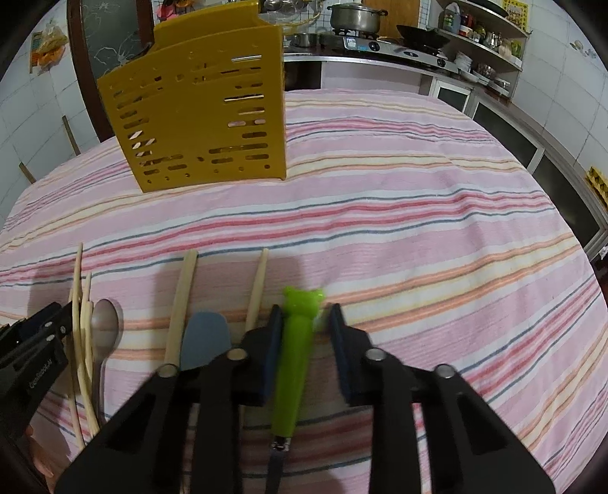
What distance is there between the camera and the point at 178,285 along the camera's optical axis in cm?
13.2

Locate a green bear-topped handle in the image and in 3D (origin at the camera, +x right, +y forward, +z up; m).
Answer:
(298, 342), at (-0.003, 0.106, -0.045)

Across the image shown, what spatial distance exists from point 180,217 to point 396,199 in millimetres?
172

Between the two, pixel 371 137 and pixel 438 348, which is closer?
pixel 438 348

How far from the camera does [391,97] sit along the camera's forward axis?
317 millimetres

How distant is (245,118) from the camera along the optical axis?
0.150 metres

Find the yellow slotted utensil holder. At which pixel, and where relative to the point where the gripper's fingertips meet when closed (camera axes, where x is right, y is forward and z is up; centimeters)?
(198, 114), offset (-8.1, 1.2, 13.8)

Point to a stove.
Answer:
(380, 42)

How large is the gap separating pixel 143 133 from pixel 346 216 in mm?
181

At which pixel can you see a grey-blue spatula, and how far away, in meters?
[205,338], 0.109 meters

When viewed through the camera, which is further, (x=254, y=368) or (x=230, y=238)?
(x=230, y=238)

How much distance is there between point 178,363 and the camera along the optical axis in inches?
4.15

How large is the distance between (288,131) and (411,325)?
0.744 ft

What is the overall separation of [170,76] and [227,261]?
0.141m

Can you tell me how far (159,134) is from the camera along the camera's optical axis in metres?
0.147

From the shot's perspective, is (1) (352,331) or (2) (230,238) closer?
(1) (352,331)

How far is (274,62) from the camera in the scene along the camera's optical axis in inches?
4.61

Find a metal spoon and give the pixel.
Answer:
[106,323]

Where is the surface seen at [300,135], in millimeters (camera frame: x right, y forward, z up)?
(-5, 233, 124)

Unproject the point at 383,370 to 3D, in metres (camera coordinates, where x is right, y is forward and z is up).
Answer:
(0.025, 0.065, -0.039)

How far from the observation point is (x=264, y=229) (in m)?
0.158

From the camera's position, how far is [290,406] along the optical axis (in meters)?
0.091
